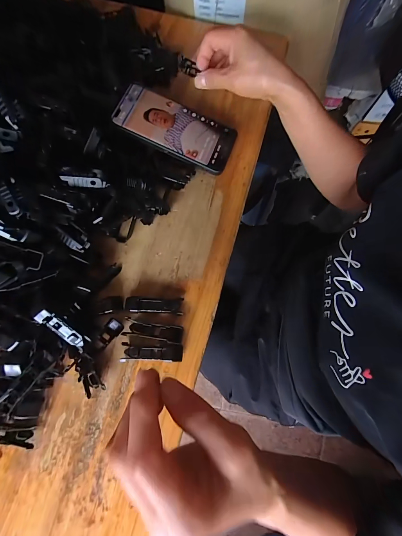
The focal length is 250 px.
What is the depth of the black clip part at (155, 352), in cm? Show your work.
Edges: (123, 352), (183, 353)
True size ≈ 6.6 cm
Size in pixels = √((183 - 123)² + (353 - 352)²) = 60 px
Distance from the camera = focal length × true size / size in pixels = 250 × 6.6 / 60 = 27.5 cm
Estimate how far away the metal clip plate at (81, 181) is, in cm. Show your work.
Edges: (61, 180), (109, 184)
True size ≈ 5.1 cm
Size in pixels = √((109 - 61)² + (184 - 180)²) = 48 px
Distance from the camera = focal length × true size / size in pixels = 250 × 5.1 / 48 = 26.6 cm
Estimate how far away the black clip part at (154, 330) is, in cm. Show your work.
Edges: (128, 326), (183, 335)
True size ≈ 6.2 cm
Size in pixels = √((183 - 128)² + (335 - 326)²) = 56 px
Distance from the camera = focal length × true size / size in pixels = 250 × 6.2 / 56 = 27.7 cm
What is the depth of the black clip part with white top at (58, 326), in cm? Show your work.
Edges: (37, 313), (83, 344)
True size ≈ 5.7 cm
Size in pixels = √((83 - 37)² + (344 - 313)²) = 55 px
Distance from the camera = focal length × true size / size in pixels = 250 × 5.7 / 55 = 25.9 cm
